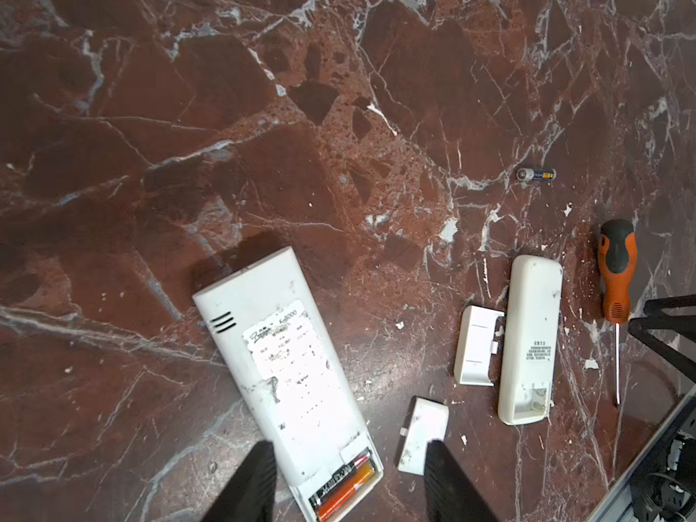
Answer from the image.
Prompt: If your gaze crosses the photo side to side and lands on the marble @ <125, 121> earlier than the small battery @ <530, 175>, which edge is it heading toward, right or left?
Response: right

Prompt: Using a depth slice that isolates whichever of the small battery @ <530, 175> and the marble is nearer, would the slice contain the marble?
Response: yes

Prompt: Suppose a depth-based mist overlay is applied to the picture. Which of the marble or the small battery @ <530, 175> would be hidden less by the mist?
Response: the marble

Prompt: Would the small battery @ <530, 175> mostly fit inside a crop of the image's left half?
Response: no

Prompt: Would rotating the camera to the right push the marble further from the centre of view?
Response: yes

